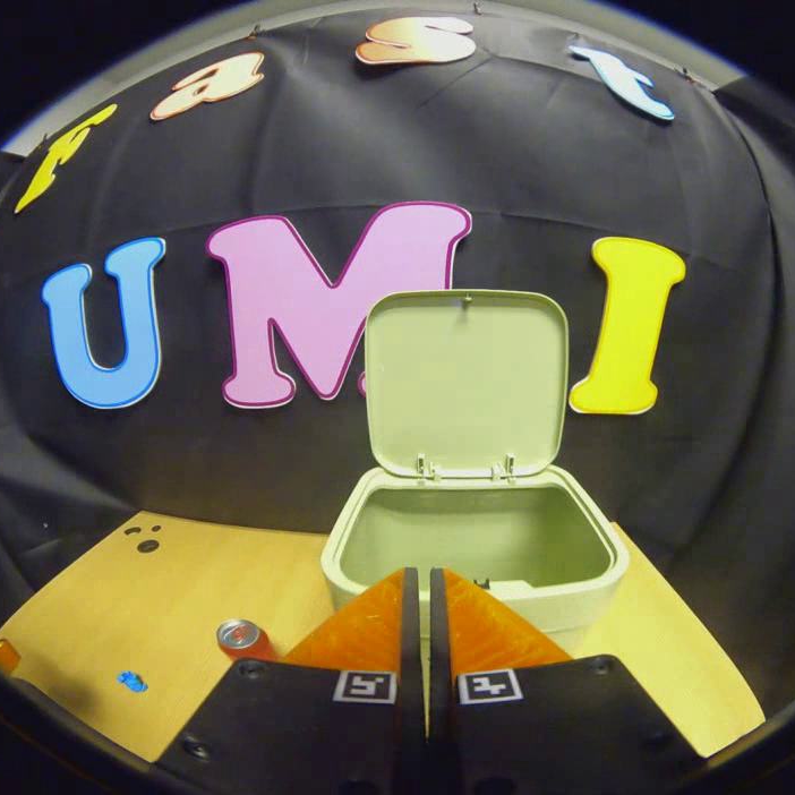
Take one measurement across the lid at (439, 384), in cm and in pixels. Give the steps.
Physical size ~ 17.9 cm
Edge pixels: (366, 384), (565, 384)
Apparent size = 565 - 366 = 199 px
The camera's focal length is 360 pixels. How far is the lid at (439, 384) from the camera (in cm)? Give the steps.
Distance = focal length * physical size / apparent size = 360 * 17.9 / 199 = 32.4 cm
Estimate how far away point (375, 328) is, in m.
0.30
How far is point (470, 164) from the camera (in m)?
0.34
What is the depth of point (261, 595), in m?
0.48
